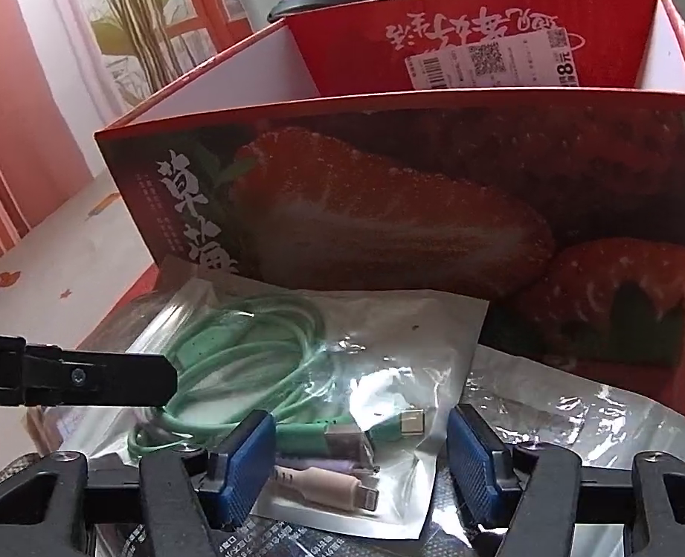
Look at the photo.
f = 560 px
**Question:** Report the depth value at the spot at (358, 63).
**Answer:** About 43.5 cm from the camera.

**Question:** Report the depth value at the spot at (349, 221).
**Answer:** About 24.6 cm from the camera.

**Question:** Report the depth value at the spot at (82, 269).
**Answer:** About 45.3 cm from the camera.

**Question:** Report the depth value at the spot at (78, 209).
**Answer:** About 57.4 cm from the camera.

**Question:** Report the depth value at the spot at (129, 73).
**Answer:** About 67.2 cm from the camera.

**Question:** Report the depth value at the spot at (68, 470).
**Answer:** About 8.9 cm from the camera.

